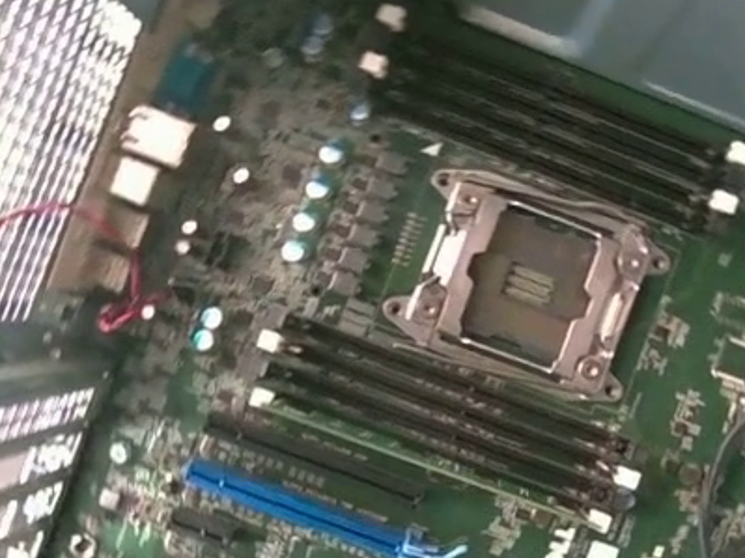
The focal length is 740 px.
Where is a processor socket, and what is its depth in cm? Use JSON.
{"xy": [533, 273], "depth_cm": 30.4}
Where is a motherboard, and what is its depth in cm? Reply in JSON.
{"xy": [488, 288], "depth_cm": 30.1}
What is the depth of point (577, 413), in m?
0.305
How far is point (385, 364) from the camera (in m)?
0.301
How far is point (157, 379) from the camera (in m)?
0.299
